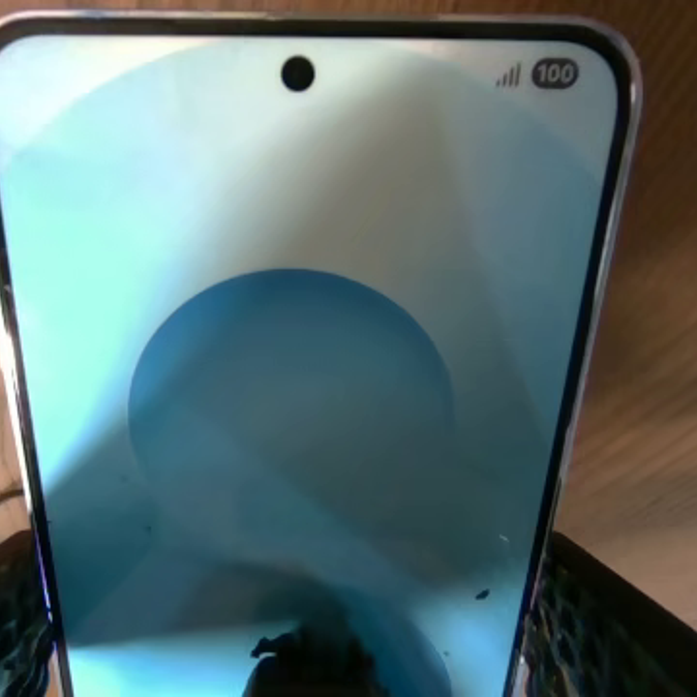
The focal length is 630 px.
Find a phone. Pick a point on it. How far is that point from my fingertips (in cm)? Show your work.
Where the fingertips would meet: at (273, 572), depth ≈ 9.5 cm
Phone: at (299, 200), depth ≈ 7.2 cm
Forward = object depth - fingertip depth = 7.2 - 9.5 = -2.3 cm
Right of the fingertips ≈ 0.3 cm
Down from the fingertips ≈ -5.1 cm
Distance = sqrt(forward^2 + right^2 + down^2) = sqrt((-2.3)^2 + 0.3^2 + (-5.1)^2) = 5.6 cm
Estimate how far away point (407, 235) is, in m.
0.073
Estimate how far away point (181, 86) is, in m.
0.068
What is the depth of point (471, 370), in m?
0.078
